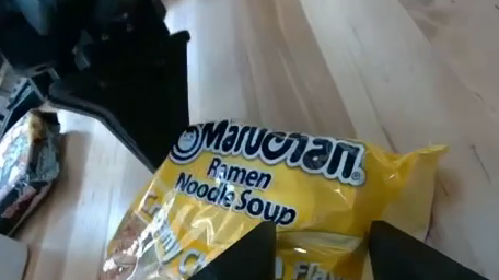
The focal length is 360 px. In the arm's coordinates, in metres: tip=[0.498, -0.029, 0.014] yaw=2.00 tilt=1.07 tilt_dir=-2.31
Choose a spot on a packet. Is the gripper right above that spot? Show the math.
Packet: at (273, 185)
Going straight down, the gripper lands at: (328, 238)
Gap right in the picture: about -0.014 m
Gap up in the picture: about 0.018 m
Picture right, in the arm's axes = (cos(yaw), sin(yaw)) = (cos(2.00), sin(2.00)) = (-0.416, 0.909)
Picture up, in the arm's axes = (-sin(yaw), cos(yaw)) = (-0.909, -0.416)
Move = gap right * picture right + gap up * picture up = -0.014 * (-0.416, 0.909) + 0.018 * (-0.909, -0.416) = (-0.011, -0.020) m
Target = tip + move = (0.498, -0.029) + (-0.011, -0.020) = (0.487, -0.049) m
Length of the move = sqrt((-0.011)^2 + (-0.020)^2) = 0.023 m
Lined up (within 0.02 m)? 0.023 >= 0.02, so no
